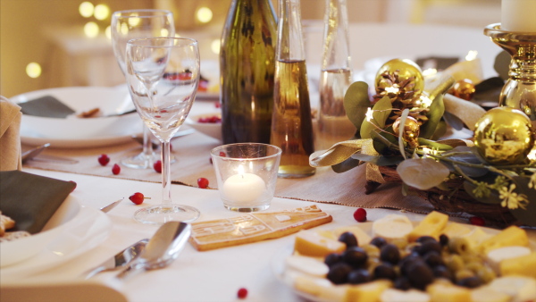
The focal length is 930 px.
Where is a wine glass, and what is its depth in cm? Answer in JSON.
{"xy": [163, 105], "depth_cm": 90.9}
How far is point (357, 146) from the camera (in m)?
0.977
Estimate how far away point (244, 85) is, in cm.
115.2
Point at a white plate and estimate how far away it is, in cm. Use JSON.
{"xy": [79, 125], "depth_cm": 119.7}
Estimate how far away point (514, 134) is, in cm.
88.7
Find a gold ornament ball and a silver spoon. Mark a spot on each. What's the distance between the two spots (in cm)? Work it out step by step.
Gold ornament ball: at (504, 136), depth ~ 88.5 cm
Silver spoon: at (160, 248), depth ~ 81.8 cm
Offset across the image ~ 33.4 cm
Depth offset = 88.5 - 81.8 = 6.7 cm
Straight-line distance = sqrt(offset across the image**2 + depth offset**2) = sqrt(33.4**2 + 6.7**2) = 34.1 cm
